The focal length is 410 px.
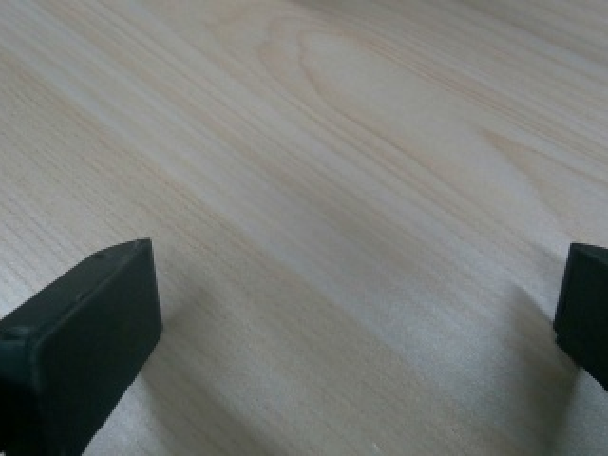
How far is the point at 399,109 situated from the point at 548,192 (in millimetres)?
49

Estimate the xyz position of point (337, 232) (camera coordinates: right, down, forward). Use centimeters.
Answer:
(0.9, 0.1, 11.0)

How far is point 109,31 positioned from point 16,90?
0.037 m

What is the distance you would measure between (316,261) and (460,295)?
3.7 centimetres

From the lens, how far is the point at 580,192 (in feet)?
0.369

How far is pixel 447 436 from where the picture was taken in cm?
8.7

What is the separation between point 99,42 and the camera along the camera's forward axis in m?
0.146

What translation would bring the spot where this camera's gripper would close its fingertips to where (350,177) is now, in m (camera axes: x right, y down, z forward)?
(0.001, -0.021, 0.005)

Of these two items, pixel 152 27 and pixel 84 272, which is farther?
pixel 152 27

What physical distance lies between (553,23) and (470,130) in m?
0.062

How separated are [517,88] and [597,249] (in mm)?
74

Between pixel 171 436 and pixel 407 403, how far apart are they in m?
0.051

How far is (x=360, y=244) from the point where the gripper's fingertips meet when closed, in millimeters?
5

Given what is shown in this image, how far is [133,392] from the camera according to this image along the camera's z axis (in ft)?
0.306

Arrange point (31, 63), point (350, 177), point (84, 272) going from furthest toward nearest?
point (31, 63), point (350, 177), point (84, 272)

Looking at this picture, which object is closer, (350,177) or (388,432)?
(388,432)

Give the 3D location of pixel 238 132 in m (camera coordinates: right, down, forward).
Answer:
(-0.020, -0.029, 0.126)

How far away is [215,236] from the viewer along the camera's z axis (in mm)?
110

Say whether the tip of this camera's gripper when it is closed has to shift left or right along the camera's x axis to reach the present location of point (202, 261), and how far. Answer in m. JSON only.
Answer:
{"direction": "left", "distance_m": 0.039}

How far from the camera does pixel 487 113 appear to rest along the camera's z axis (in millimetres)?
126

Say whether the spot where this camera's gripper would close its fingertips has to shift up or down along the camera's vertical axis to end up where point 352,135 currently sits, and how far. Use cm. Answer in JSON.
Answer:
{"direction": "up", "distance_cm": 3.4}

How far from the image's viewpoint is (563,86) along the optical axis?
5.14 inches

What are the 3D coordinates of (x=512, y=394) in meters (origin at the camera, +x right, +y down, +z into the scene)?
(0.046, 0.037, 0.090)

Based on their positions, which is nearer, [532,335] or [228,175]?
[532,335]

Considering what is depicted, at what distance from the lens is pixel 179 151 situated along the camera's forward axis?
0.124 metres

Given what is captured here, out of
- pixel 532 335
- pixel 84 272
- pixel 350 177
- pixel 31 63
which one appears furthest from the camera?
pixel 31 63

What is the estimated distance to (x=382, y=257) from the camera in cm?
10.6
